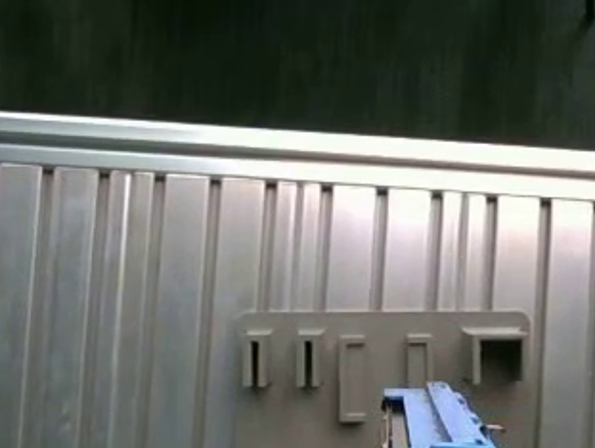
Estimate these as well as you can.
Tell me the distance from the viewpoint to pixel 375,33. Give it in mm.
about 1405 millimetres
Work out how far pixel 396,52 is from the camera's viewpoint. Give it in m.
about 1.397 metres
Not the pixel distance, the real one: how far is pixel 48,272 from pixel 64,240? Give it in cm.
about 2.5 centimetres
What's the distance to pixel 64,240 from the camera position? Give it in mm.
about 561 millimetres
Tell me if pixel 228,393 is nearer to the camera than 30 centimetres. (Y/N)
N
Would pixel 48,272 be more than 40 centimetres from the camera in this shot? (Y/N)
Y
